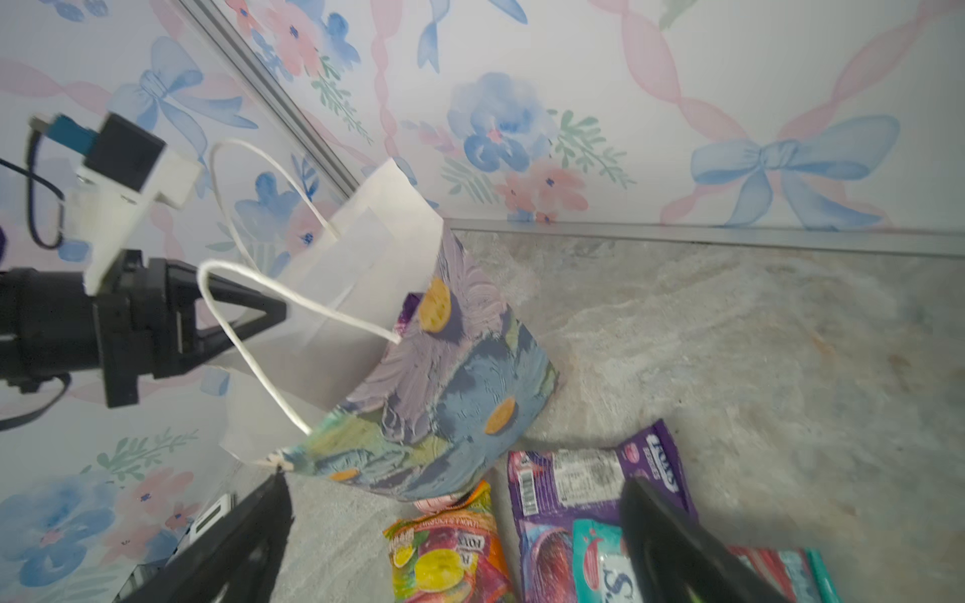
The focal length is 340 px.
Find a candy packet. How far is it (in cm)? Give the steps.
Position in the image: (447, 558)
Opposite edges: (392, 566), (500, 541)
Span in pixels = √((500 - 392)² + (566 - 541)²) = 111 px
Physical span ≈ 11.5 cm
Distance = focal length · physical span / span in pixels = 340 · 11.5 / 111 = 35.2 cm
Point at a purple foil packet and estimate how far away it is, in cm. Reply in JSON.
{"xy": [564, 484], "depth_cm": 30.7}
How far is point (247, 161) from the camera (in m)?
0.601
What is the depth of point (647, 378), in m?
0.353
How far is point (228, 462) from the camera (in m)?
0.590
